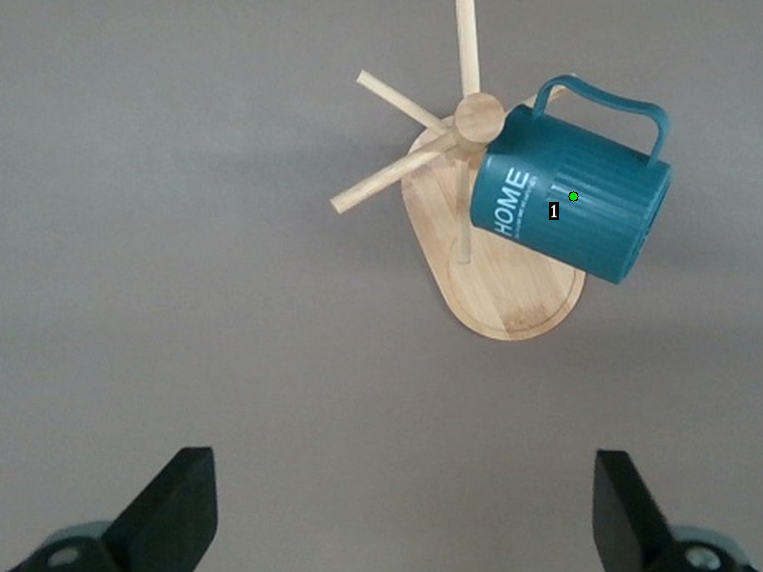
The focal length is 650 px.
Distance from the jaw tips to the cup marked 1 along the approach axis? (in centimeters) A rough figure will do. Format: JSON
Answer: {"answer_cm": 20}
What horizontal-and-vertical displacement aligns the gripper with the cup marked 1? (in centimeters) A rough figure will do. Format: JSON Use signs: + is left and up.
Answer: {"left_cm": -8, "up_cm": 7}
